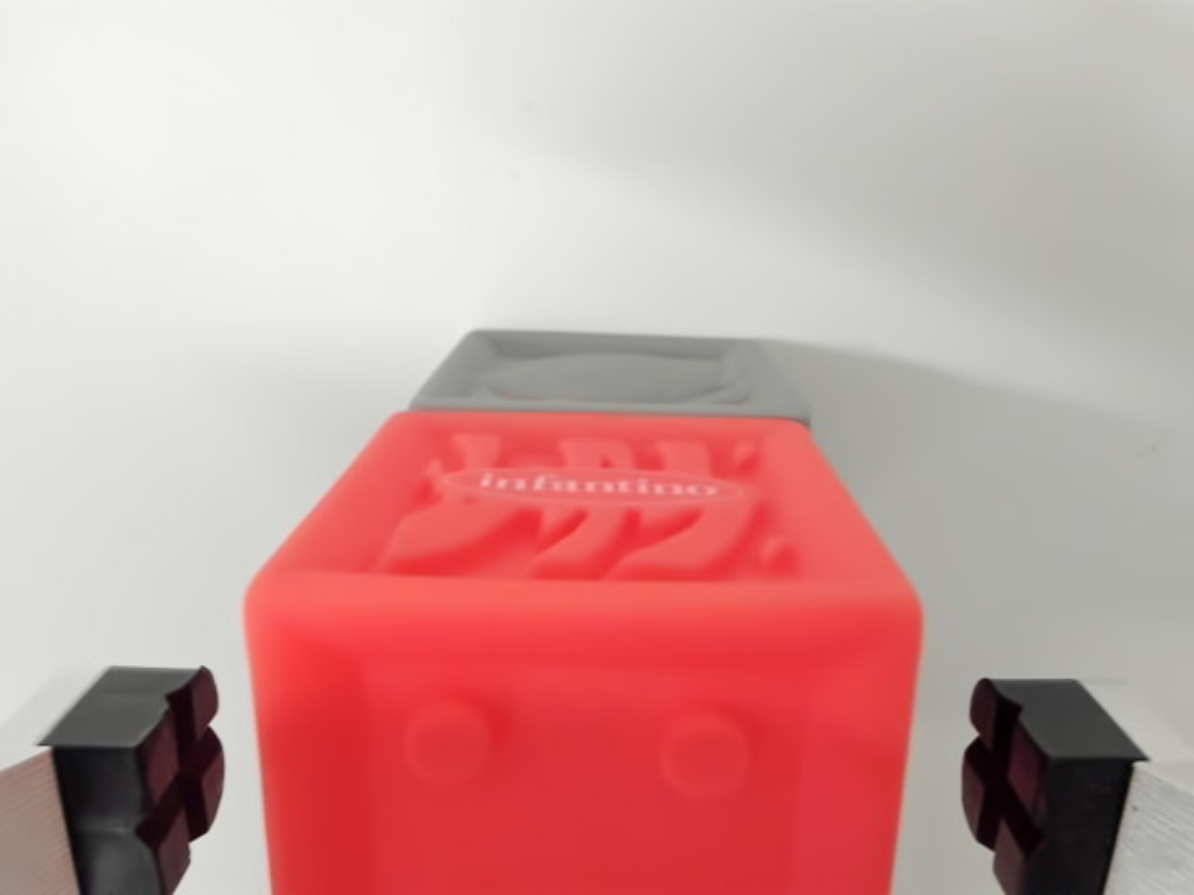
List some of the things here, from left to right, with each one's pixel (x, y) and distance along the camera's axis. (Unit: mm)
- gray toy block: [487, 370]; 152 mm
- red toy block: [508, 653]; 78 mm

